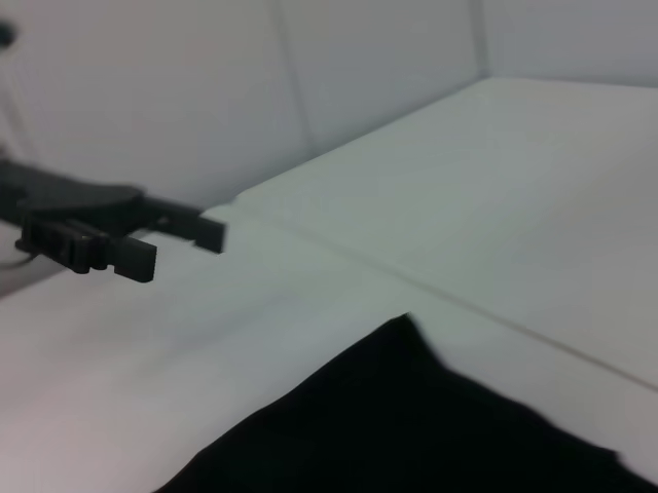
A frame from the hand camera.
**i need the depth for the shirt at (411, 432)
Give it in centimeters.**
Around 44.0 centimetres.

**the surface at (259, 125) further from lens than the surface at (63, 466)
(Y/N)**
Y.

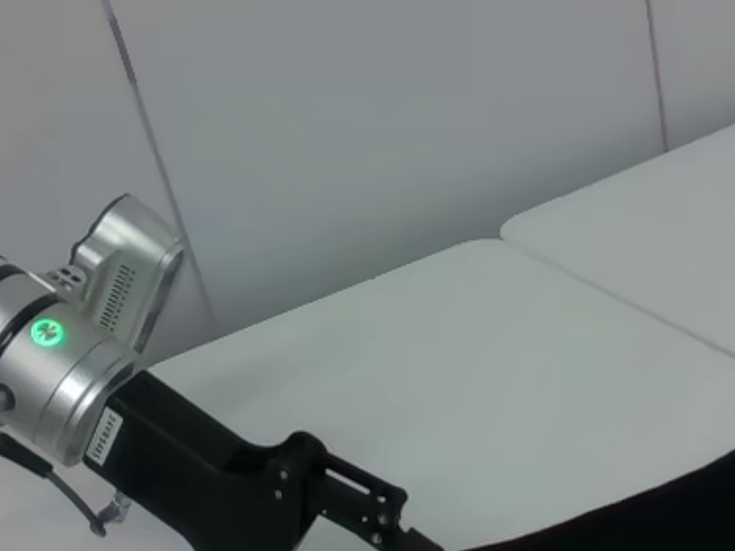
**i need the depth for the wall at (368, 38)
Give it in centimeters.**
Around 87.6 centimetres.

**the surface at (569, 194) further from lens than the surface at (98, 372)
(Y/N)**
Y.

